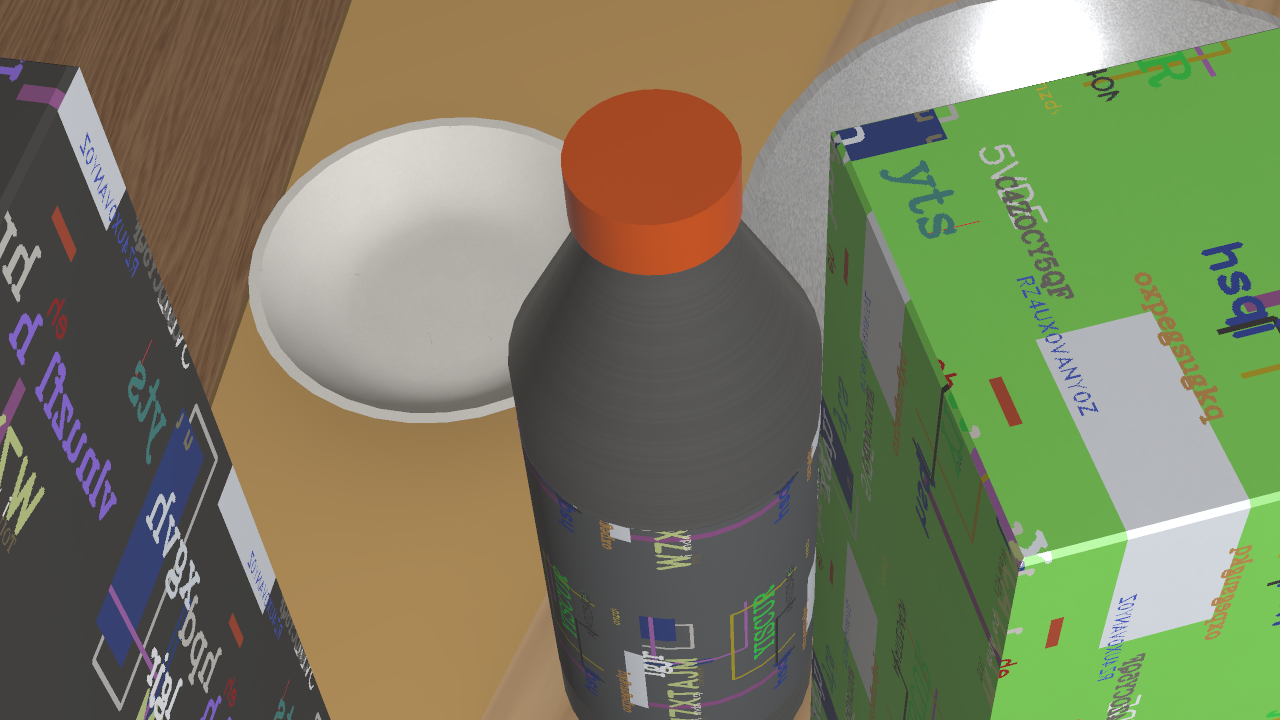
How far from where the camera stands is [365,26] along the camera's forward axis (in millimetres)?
617

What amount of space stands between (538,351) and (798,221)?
6.61 inches

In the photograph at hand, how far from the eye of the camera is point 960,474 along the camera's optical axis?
10.54 inches

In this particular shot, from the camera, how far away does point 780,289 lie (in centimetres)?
37.0

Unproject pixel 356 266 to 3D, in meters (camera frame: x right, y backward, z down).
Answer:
(-0.076, -0.557, -0.025)

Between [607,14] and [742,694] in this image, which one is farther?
[607,14]

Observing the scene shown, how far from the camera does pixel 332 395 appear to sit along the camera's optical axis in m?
0.513

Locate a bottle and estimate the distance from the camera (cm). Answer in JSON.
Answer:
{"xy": [670, 427], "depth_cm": 36.2}

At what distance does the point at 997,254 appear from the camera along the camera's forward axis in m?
0.278

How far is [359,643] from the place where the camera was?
0.494 m

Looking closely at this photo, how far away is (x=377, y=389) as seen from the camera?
1.736 ft

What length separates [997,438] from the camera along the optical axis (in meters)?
0.261

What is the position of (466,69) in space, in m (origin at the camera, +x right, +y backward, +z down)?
(-0.051, -0.604, -0.085)

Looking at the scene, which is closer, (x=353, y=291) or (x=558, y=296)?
(x=558, y=296)

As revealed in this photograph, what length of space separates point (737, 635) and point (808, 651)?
4.7 centimetres

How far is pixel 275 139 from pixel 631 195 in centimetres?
117.1

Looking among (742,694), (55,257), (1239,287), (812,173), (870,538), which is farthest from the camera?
(812,173)

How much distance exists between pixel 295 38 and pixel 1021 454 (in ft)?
4.363
